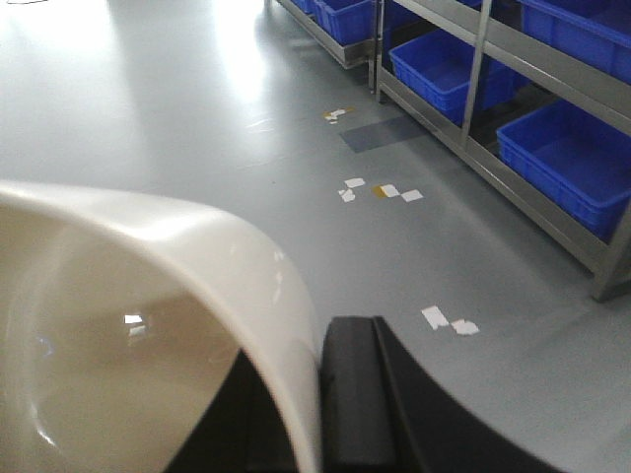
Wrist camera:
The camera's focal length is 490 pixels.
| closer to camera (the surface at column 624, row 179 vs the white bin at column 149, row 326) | the white bin at column 149, row 326 |
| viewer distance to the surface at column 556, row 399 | 3.6 feet |
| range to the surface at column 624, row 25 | 3.7 feet |
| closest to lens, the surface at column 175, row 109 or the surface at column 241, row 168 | the surface at column 241, row 168 |
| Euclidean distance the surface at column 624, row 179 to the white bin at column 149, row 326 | 5.0 feet |
